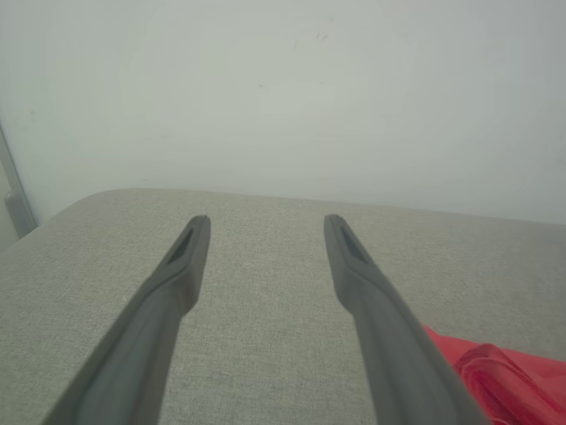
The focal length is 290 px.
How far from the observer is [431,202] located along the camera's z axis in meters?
0.673

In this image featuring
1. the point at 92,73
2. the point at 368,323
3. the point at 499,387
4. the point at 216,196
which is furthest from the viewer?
the point at 92,73

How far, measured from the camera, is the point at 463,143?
601mm

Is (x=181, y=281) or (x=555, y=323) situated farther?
(x=555, y=323)

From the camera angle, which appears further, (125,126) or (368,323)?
(125,126)

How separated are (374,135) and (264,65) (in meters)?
0.264

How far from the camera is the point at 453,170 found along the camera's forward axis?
2.073 feet

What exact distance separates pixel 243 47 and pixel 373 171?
0.369 metres

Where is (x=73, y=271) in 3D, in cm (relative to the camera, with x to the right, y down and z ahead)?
(-22.9, 6.4, 31.1)

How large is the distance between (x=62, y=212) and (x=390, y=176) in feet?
2.039

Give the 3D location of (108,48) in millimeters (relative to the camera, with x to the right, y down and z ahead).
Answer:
(-348, -328, 550)

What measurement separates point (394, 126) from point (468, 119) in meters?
0.145

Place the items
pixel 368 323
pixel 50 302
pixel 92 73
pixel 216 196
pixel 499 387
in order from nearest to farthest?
pixel 368 323, pixel 499 387, pixel 50 302, pixel 216 196, pixel 92 73

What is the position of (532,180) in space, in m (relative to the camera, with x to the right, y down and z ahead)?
(0.552, -0.071, 0.632)

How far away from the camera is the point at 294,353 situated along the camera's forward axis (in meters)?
0.241

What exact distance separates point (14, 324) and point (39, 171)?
24.76 inches

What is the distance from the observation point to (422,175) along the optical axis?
0.642 metres

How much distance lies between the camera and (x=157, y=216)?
0.416m

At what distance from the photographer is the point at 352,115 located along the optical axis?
587 mm

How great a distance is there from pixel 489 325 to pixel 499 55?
50.6 centimetres

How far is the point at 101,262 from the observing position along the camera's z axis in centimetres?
32.3

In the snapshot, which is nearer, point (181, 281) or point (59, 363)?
point (181, 281)

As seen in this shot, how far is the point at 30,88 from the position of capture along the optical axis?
599mm
